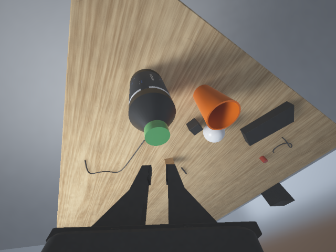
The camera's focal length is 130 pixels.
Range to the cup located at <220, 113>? around 27.4 centimetres
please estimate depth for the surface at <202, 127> around 37.5 centimetres
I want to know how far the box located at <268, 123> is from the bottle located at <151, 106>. around 39.8 centimetres
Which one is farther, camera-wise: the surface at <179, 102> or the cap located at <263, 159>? the cap located at <263, 159>
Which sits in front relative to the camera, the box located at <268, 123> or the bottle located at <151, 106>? the bottle
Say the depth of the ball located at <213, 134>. around 32.9 centimetres
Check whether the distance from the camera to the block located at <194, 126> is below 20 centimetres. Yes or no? no
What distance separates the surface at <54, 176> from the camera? around 158.8 centimetres
